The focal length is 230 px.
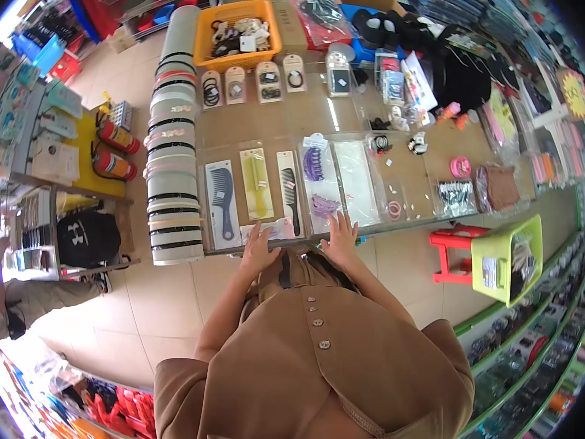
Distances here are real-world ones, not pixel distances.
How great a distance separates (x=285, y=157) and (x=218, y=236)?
1.001ft

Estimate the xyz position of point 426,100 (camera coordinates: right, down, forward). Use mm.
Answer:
(465, -405, 589)

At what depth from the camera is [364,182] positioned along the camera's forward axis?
661 millimetres

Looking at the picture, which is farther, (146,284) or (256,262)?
(146,284)

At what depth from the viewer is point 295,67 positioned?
2.033 feet

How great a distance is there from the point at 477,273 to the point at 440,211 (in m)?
0.61

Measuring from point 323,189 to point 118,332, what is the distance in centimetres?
183.6

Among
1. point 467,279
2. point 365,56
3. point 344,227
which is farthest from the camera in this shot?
point 467,279

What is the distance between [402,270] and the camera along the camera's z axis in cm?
140.6

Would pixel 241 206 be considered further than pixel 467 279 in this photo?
No

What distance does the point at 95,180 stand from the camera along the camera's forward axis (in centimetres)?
88.7

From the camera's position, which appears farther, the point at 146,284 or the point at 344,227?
the point at 146,284

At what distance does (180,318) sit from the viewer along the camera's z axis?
1.29m

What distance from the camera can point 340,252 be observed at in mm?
498

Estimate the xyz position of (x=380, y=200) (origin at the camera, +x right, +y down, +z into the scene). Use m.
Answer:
(0.267, -0.059, 0.646)

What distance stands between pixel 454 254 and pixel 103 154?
2701 millimetres

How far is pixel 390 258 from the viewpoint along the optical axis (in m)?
1.38

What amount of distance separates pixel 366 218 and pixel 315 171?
0.20 m

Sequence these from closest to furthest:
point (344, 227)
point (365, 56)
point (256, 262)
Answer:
point (256, 262) → point (344, 227) → point (365, 56)

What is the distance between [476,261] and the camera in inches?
34.87

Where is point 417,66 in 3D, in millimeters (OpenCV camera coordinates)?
(443, -527, 557)

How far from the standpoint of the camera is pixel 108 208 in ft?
3.40

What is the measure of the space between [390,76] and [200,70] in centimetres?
66.8
